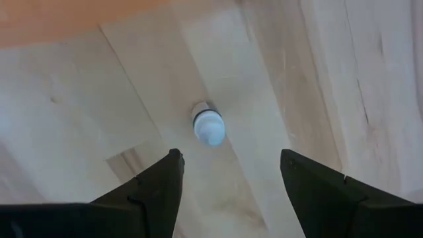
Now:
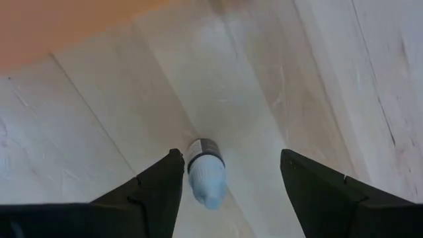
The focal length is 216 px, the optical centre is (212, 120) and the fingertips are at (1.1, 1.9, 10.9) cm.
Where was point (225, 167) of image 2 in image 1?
[224, 123]
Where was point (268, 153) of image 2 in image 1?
[265, 120]
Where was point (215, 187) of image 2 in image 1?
[216, 132]
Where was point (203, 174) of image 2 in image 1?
[206, 123]
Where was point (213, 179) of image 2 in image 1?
[214, 126]
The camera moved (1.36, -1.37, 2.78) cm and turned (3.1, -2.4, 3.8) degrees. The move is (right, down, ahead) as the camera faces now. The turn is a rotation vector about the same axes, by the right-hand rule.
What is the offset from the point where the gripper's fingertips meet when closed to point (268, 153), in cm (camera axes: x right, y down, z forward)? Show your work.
Same point in image 1: (265, 120)
Lens distortion: small
Without the rotation = (265, 120) rotated by (-3.1, 2.4, -3.8) degrees = (275, 128)
Shift in y = 128 - 153 = -25 px
Pixels from centre = 128 - 120 = 8 px
Depth = (focal length × move down - pixels from centre × move ahead) / shift = (216 × (-1.37) - 8 × 2.78) / (-25) = (-295.92 - 22.24) / (-25) = -318.16 / (-25) = 12.7 cm
Right of the camera = (x - centre x) × depth / focal length = (268 - 212) × 12.7 / 216 = 3.3 cm
Down from the camera = (y - centre y) × depth / focal length = (153 - 120) × 12.7 / 216 = 1.9 cm
From the fingertips = (right, down, depth) - fingertips = (3.3, 1.9, 12.7) - (1.1, 1.9, 10.9) = (2.2, 0.0, 1.8) cm
Between the fingers? no
